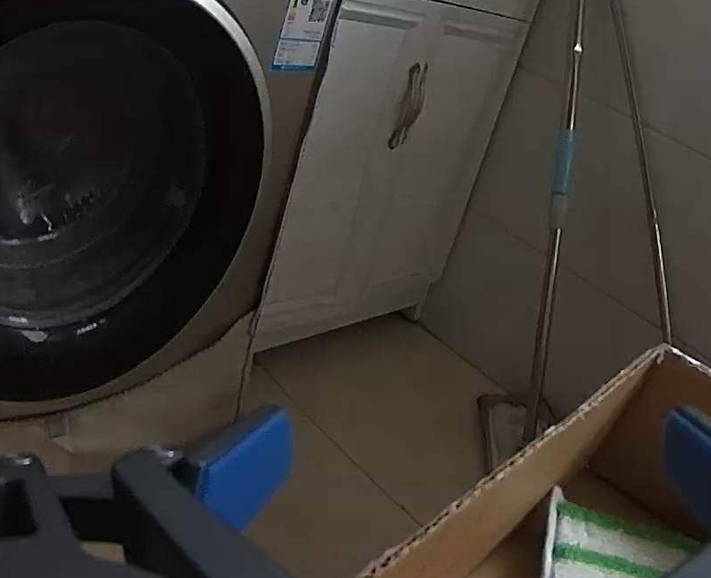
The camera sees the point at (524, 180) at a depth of 113.6 cm.
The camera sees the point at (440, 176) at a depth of 113.7 cm.
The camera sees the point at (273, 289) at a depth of 98.6 cm.
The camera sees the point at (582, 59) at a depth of 103.2 cm.
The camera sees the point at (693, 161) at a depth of 92.8 cm.
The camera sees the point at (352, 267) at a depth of 110.3 cm.
